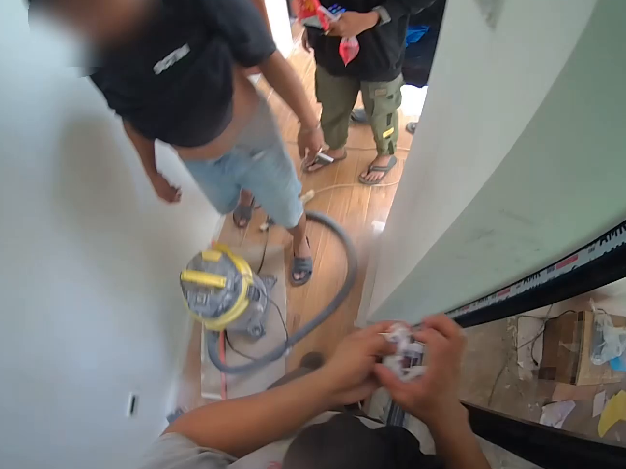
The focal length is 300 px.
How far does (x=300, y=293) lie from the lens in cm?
139.7

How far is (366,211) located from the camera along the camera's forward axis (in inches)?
61.35

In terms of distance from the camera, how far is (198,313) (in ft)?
3.250

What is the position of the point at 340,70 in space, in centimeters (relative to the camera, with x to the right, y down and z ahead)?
(10.3, -61.1, 98.1)

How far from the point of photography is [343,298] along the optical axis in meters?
1.416

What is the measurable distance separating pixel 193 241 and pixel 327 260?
69.1 cm

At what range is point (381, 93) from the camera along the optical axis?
1.009 metres

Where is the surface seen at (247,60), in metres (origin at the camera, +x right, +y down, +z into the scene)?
(-0.134, -0.372, 0.540)

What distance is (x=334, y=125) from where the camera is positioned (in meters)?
1.368

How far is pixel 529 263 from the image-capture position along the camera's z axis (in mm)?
360

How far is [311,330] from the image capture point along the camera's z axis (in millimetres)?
1340

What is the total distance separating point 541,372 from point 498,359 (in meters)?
0.341

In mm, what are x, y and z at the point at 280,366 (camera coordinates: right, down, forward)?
(-149, 612, 1278)

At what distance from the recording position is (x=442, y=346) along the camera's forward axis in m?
0.292
